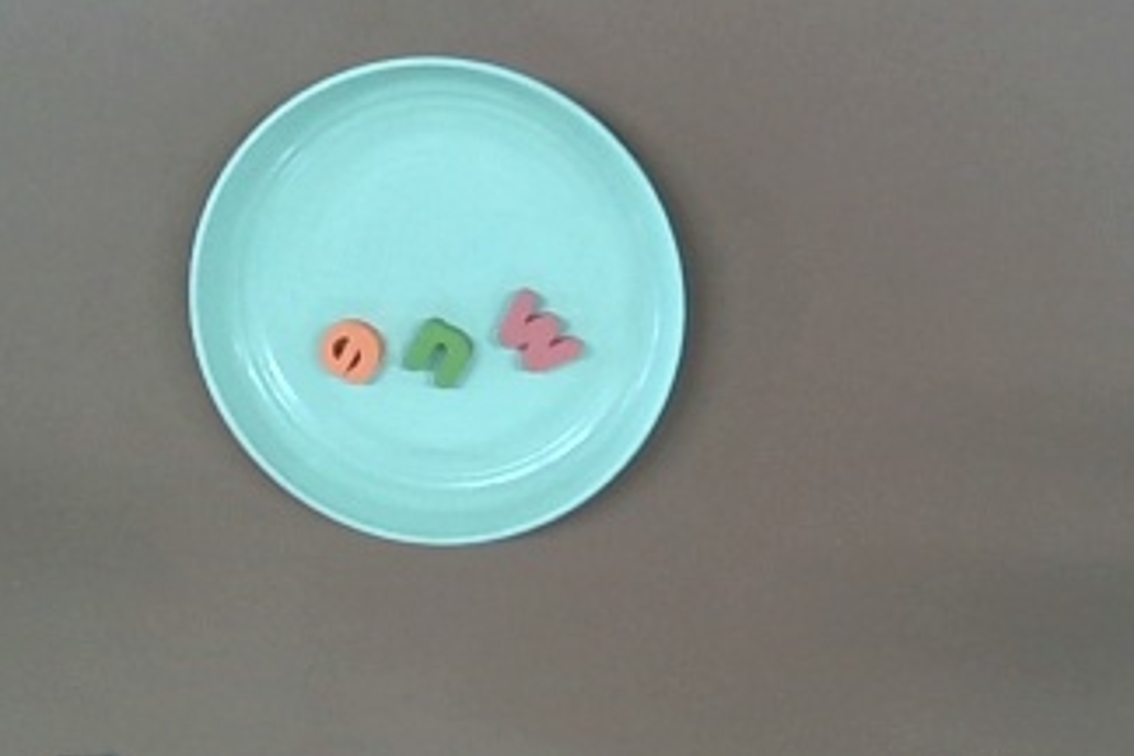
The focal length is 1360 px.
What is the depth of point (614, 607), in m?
0.589
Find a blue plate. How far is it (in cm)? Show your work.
Location: (428, 187)
Opposite edges: (262, 126), (611, 474)
Size in pixels = sqrt((611 - 262)^2 + (474 - 126)^2) = 493 px
Physical size ≈ 19.8 cm
Depth = focal length * physical size / size in pixels = 1360 * 19.8 / 493 = 54.6 cm
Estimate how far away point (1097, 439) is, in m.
0.565
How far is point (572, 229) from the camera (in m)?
0.553
